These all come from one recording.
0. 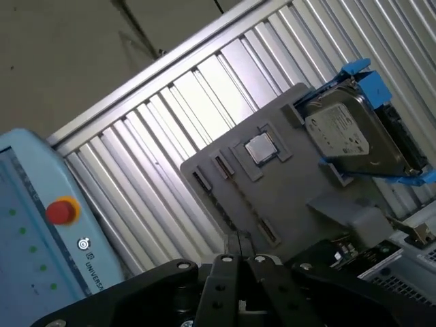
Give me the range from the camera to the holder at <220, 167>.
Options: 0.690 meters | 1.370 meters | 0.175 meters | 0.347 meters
0.347 meters
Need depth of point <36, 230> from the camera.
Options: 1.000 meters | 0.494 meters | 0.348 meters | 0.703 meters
0.348 meters
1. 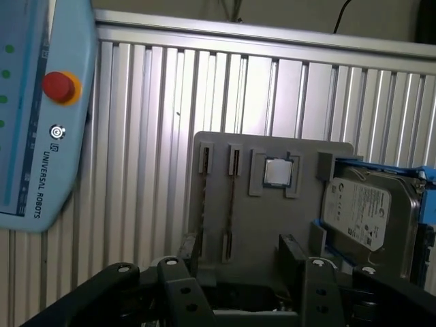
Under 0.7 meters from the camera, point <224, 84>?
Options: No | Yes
Yes
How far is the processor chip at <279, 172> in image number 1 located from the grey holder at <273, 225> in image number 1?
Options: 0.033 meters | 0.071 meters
0.071 meters
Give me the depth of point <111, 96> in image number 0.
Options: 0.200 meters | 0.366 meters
0.366 meters
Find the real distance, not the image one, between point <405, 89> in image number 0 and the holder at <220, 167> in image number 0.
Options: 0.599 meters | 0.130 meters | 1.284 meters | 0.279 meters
0.279 meters
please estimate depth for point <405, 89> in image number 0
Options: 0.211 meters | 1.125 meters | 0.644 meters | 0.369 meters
0.369 meters
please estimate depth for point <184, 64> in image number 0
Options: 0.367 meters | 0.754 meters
0.367 meters
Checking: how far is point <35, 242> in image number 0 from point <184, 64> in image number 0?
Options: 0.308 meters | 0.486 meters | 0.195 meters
0.308 meters
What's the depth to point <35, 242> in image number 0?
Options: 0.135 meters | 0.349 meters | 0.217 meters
0.349 meters
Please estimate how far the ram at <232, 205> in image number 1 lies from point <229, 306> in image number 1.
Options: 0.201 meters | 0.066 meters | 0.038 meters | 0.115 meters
0.115 meters
